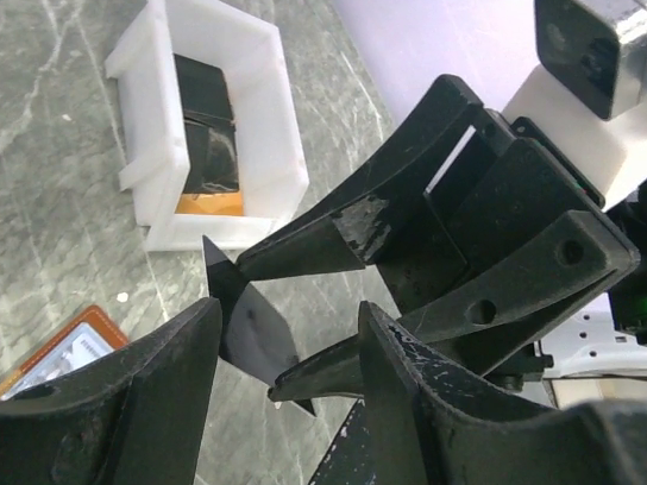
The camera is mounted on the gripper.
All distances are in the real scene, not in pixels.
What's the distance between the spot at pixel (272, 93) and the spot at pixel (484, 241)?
10.1 in.
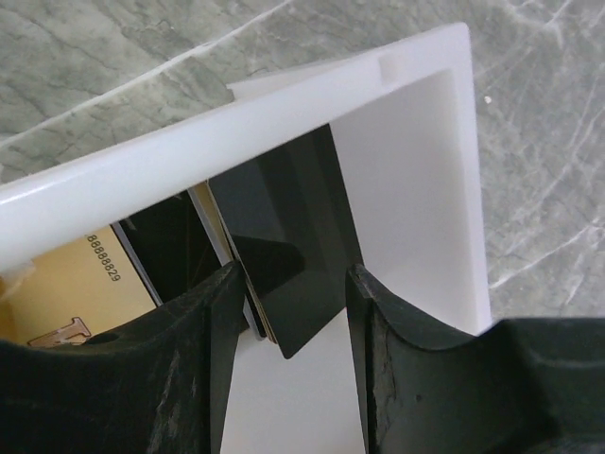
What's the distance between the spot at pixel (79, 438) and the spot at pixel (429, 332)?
2.4 in.
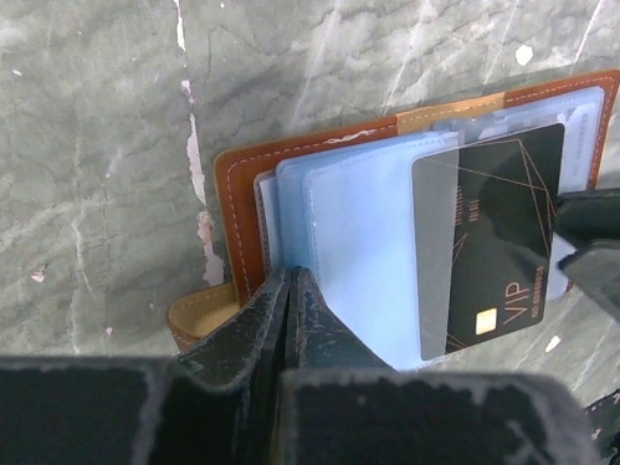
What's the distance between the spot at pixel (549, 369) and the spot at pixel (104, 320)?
9.3 in.
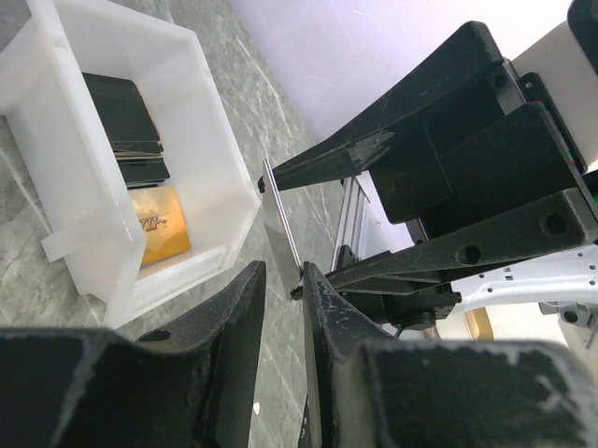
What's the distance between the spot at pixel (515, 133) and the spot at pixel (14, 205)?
10.4 in.
